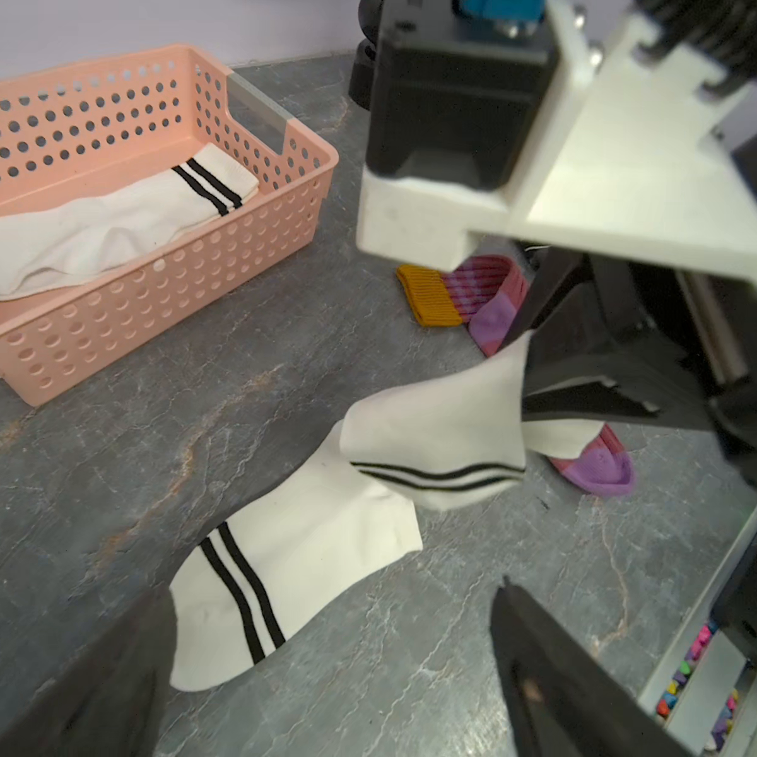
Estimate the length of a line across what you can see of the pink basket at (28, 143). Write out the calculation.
Physical size ≈ 22.1 cm
Edges: (24, 76), (174, 323)
Size in pixels = √((174 - 24)² + (323 - 76)²) = 289 px
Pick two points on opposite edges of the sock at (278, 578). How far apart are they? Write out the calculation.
Physical size ≈ 7.4 cm
Edges: (227, 520), (312, 617)
Size in pixels = √((312 - 227)² + (617 - 520)²) = 129 px
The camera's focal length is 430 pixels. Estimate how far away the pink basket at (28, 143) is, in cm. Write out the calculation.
Distance from the camera = focal length × physical size / size in pixels = 430 × 22.1 / 289 = 32.9 cm
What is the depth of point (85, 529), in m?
0.26
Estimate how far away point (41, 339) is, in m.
0.25
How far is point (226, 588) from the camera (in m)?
0.25
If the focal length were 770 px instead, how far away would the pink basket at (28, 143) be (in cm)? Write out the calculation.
Distance from the camera = focal length × physical size / size in pixels = 770 × 22.1 / 289 = 58.9 cm
